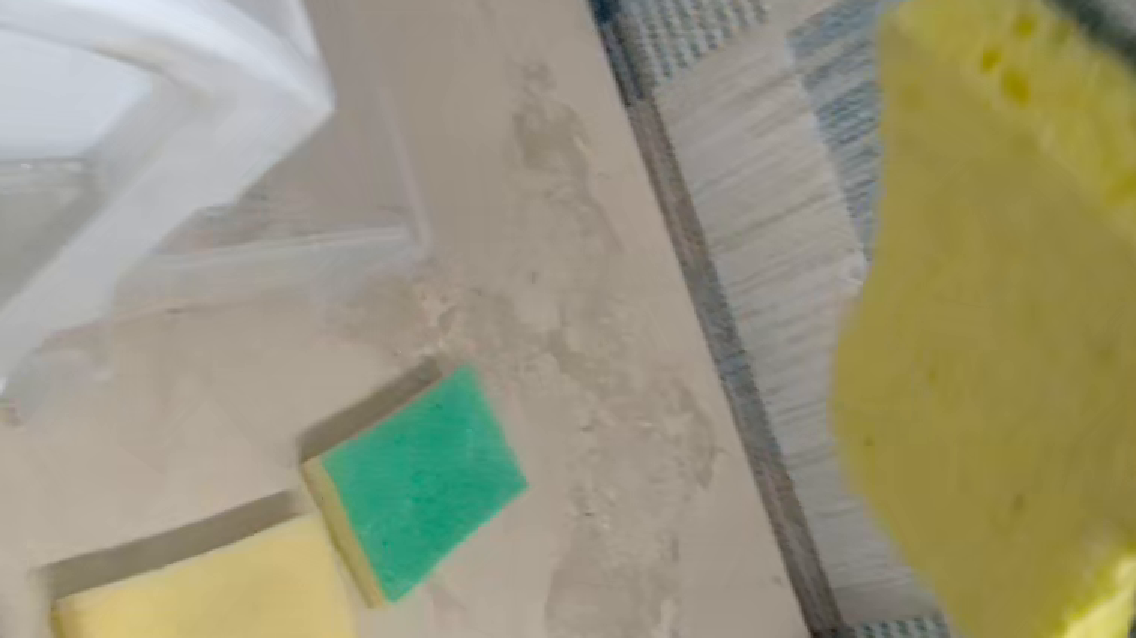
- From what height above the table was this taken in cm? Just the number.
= 35.5
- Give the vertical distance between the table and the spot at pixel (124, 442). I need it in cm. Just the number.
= 0.0
